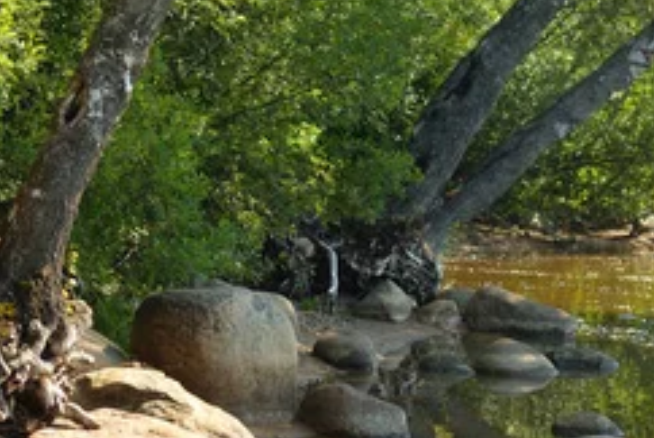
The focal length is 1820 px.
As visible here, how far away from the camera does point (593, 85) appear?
72.9ft

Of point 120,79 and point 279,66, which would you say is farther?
point 279,66

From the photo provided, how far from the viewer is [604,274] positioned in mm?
30188

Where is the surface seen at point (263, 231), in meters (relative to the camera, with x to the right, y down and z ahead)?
(-0.67, 0.13, 19.02)

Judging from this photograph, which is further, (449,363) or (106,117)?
(449,363)

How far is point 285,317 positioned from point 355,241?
7264mm

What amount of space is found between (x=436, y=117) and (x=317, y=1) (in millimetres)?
3771

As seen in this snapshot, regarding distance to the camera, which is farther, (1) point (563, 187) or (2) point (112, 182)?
(1) point (563, 187)

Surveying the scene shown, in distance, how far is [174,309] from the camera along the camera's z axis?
1396cm

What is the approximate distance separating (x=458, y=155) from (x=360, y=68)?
3.41 m

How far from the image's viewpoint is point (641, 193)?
3300 cm

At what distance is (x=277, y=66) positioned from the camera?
62.1ft

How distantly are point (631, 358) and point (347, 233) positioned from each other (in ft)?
13.0

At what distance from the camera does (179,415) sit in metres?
11.8

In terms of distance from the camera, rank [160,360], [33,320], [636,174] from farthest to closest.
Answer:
[636,174] > [160,360] > [33,320]

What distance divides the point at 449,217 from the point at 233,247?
5.79 meters

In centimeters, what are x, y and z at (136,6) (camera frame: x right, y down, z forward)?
(-126, -140, 1207)

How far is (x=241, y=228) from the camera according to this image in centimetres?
1840

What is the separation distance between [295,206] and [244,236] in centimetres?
149

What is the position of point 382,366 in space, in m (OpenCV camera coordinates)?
(0.53, 1.41, 17.37)

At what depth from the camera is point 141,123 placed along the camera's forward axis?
50.3ft

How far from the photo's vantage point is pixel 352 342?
56.0 feet

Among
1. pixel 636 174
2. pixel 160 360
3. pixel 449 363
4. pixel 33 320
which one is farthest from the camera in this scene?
pixel 636 174
